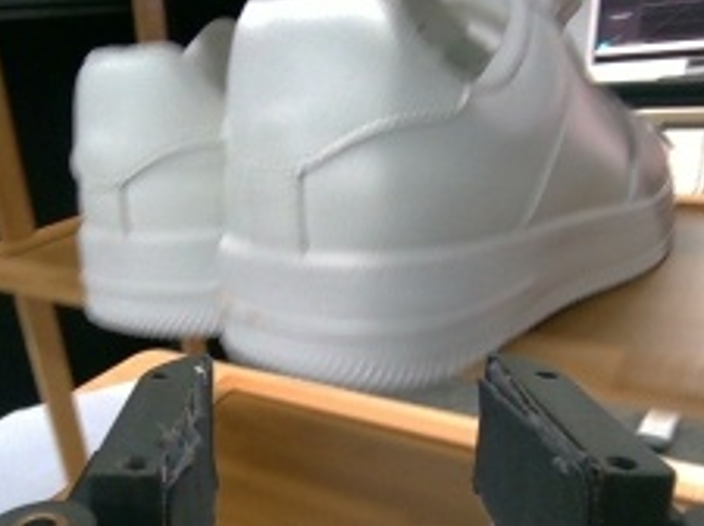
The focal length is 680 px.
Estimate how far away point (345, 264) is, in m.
0.195
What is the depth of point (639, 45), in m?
1.495
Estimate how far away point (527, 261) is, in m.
0.211
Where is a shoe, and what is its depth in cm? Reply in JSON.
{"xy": [151, 86], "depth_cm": 21.7}
